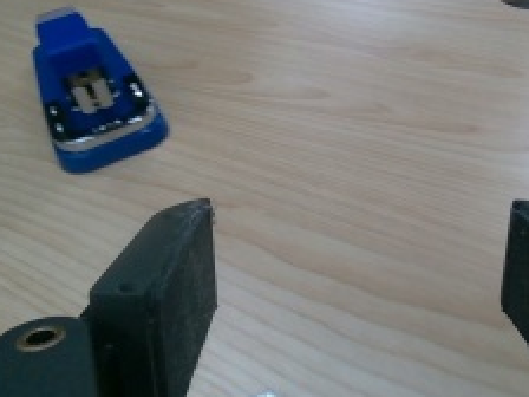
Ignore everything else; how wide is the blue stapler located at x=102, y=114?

49 mm.

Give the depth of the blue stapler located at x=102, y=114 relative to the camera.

264 mm.

